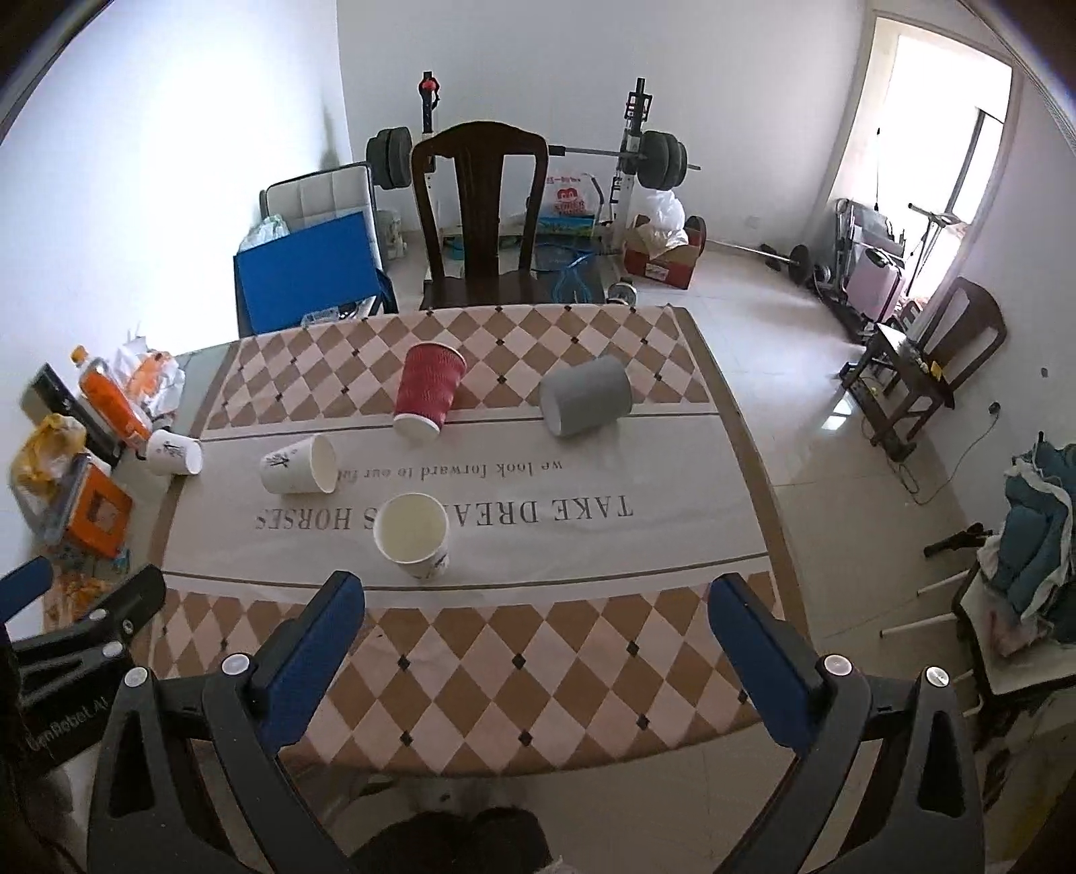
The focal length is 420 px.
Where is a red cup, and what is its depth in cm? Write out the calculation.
Pixel: (435, 368)
Edges: (405, 436), (443, 344)
Apparent span = √((443 - 405)² + (436 - 344)²) = 100 px
True span ≈ 13.1 cm
Distance = focal length · true span / apparent span = 420 · 13.1 / 100 = 55.0 cm
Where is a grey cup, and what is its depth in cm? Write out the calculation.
Pixel: (588, 396)
Edges: (575, 366), (595, 427)
Apparent span = √((595 - 575)² + (427 - 366)²) = 64 px
True span ≈ 8.1 cm
Distance = focal length · true span / apparent span = 420 · 8.1 / 64 = 53.2 cm
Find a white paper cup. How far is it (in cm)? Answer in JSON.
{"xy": [412, 523], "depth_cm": 39.4}
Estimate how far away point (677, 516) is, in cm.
49.9
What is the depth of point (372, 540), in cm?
46.4
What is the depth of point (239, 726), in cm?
4.9
